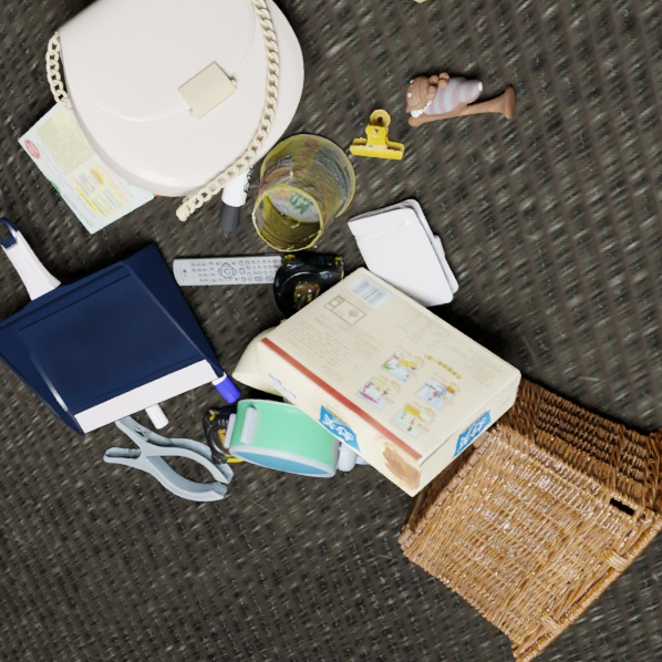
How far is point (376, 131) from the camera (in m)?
0.98
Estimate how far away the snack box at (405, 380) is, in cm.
98.8
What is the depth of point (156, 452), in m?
1.25
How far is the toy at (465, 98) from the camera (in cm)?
95.2
